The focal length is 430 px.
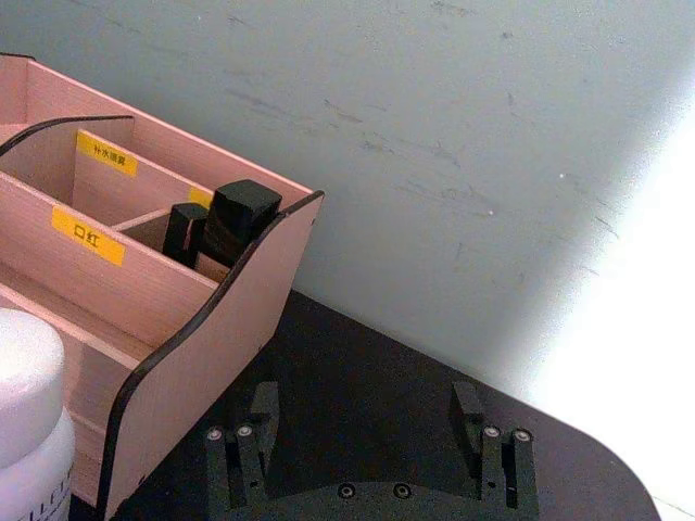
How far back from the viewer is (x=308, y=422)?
0.999 ft

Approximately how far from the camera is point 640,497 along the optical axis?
0.364 m

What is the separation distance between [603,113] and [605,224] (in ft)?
0.296

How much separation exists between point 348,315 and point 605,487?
0.274 m

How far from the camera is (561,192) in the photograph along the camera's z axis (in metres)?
0.357

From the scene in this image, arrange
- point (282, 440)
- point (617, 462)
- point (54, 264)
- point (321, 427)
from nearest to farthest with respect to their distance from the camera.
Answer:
point (54, 264)
point (282, 440)
point (321, 427)
point (617, 462)

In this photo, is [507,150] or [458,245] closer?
[507,150]

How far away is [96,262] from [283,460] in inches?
6.55

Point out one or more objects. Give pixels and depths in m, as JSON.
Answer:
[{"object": "box", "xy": [194, 326], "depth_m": 0.202}]

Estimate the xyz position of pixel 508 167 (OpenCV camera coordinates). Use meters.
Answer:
(0.139, -0.079, 0.362)

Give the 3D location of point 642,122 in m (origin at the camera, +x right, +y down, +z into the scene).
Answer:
(0.227, -0.106, 0.324)

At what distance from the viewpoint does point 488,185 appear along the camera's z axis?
372mm

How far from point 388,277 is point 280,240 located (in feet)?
0.610

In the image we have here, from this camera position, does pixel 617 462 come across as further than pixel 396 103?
Yes

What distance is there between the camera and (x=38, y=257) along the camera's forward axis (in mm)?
257

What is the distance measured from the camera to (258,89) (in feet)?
1.304

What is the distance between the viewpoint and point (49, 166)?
282 mm

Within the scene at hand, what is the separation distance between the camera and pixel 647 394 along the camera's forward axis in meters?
0.400
